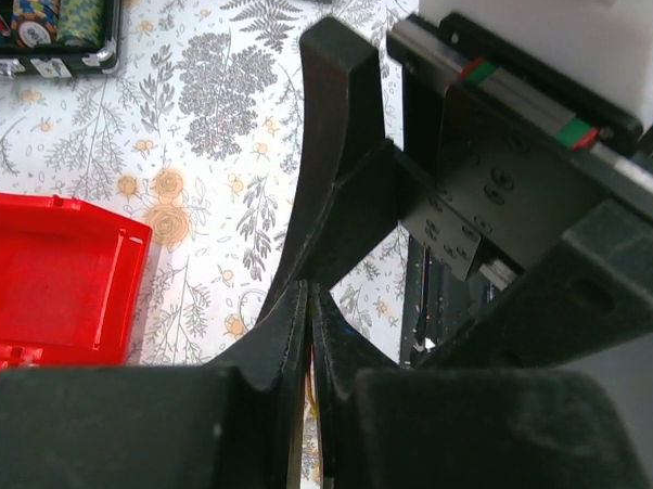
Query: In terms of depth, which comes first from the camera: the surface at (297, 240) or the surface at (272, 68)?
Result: The nearer one is the surface at (297, 240).
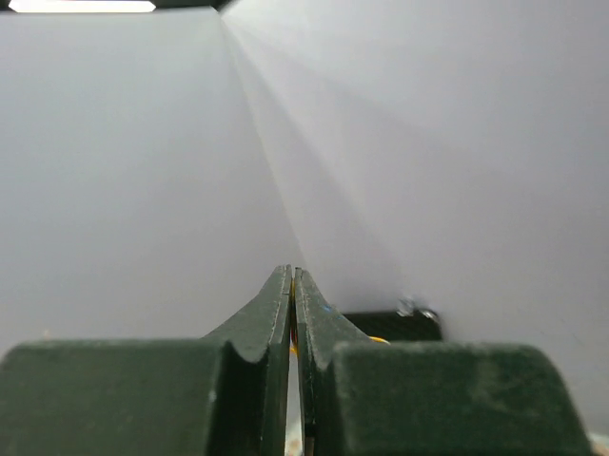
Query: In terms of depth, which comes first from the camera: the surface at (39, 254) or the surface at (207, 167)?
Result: The nearer one is the surface at (39, 254).
